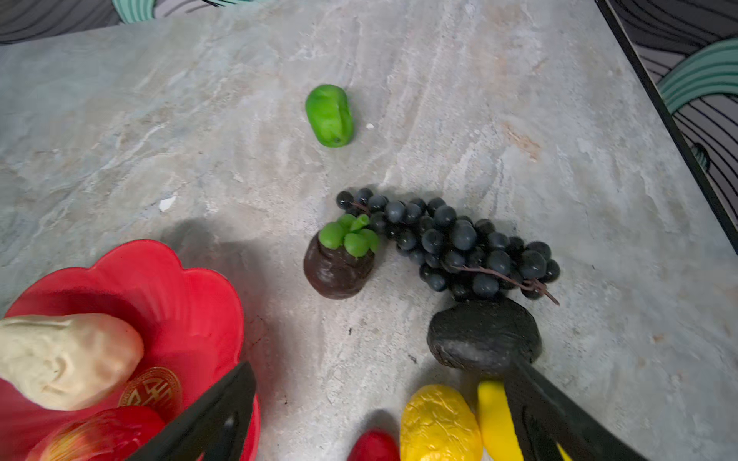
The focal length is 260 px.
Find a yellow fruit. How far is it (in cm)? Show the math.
Pixel: (439, 429)
Edges: (401, 422), (476, 422)
Apparent size = 476 - 401 = 75 px
Physical size ~ 5.2 cm
Distance from the camera = focal length * physical size / apparent size = 260 * 5.2 / 75 = 18.0 cm
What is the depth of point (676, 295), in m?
0.224
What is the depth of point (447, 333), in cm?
18.8
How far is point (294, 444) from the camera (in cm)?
21.2
